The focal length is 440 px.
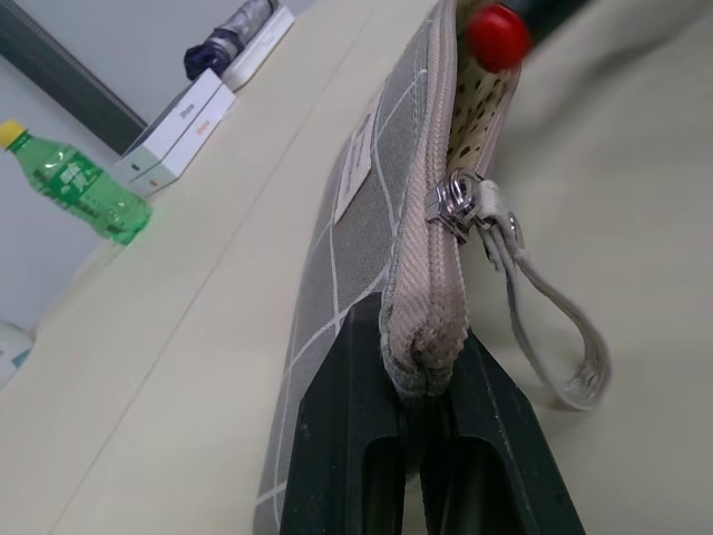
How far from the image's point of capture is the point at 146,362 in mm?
279

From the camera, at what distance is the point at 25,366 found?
441mm

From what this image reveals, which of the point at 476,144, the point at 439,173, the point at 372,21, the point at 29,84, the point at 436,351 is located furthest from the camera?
the point at 29,84

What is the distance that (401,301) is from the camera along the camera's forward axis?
64mm

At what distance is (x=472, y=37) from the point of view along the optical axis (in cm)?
11.7

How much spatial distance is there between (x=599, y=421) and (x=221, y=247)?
0.273 metres

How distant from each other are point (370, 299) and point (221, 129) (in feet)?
1.709

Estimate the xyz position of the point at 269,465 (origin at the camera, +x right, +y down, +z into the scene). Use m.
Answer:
(-0.029, 0.067, 0.149)

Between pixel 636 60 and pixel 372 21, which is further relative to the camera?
pixel 372 21

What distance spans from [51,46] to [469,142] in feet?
3.068

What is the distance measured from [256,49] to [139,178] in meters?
0.264

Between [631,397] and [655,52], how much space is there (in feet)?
0.448

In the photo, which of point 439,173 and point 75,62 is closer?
point 439,173

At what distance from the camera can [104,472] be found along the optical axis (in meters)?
0.226

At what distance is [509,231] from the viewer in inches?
2.85

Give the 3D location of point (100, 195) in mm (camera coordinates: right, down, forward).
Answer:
(-263, -76, 454)

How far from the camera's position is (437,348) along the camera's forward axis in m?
0.061

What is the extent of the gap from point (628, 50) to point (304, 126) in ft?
0.814

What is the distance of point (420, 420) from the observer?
6.6 centimetres

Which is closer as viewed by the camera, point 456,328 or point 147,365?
point 456,328

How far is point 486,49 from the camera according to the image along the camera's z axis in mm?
117

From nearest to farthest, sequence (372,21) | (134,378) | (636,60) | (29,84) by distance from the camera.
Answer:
(636,60)
(134,378)
(372,21)
(29,84)

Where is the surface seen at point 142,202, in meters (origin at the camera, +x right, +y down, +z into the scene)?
(-0.238, -0.074, 0.491)
